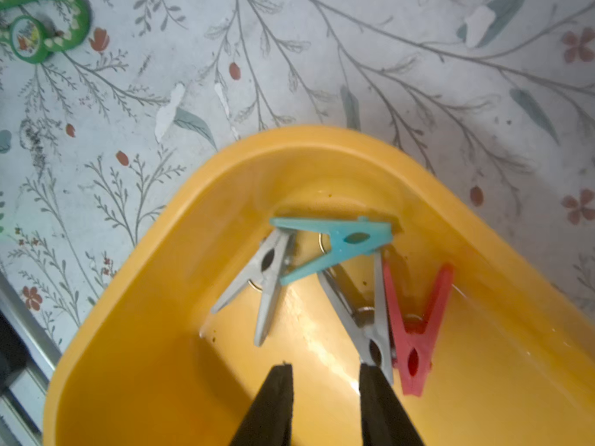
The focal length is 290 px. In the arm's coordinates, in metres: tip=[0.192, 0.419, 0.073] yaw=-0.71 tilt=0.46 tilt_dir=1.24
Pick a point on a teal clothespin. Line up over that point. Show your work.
Teal clothespin: pixel (340, 240)
Where the gripper would land: (341, 336)
Error right in the image: about 0.000 m
Error up in the image: about 0.040 m
Image right, in the arm's axes = (cos(yaw), sin(yaw)) = (cos(-0.71), sin(-0.71)) = (0.758, -0.652)
Image up, in the arm's axes = (-sin(yaw), cos(yaw)) = (0.652, 0.758)
Move = error right * image right + error up * image up = 0.000 * (0.758, -0.652) + 0.040 * (0.652, 0.758) = (0.026, 0.030) m
Goal = tip + move = (0.192, 0.419) + (0.026, 0.030) = (0.218, 0.449) m
Distance to move = sqrt(0.026^2 + 0.030^2) = 0.040 m
Lined up before the move (within 0.02 m)? 0.040 >= 0.02, so no
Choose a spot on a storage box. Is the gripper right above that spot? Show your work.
Storage box: pixel (318, 143)
Where the gripper would land: (341, 336)
Error right in the image: about 0.001 m
Error up in the image: about 0.069 m
Image right, in the arm's axes = (cos(yaw), sin(yaw)) = (cos(-0.71), sin(-0.71)) = (0.758, -0.652)
Image up, in the arm's axes = (-sin(yaw), cos(yaw)) = (0.652, 0.758)
Move = error right * image right + error up * image up = 0.001 * (0.758, -0.652) + 0.069 * (0.652, 0.758) = (0.046, 0.052) m
Goal = tip + move = (0.192, 0.419) + (0.046, 0.052) = (0.238, 0.471) m
Distance to move = sqrt(0.046^2 + 0.052^2) = 0.069 m
Lined up (within 0.02 m)? 0.069 >= 0.02, so no
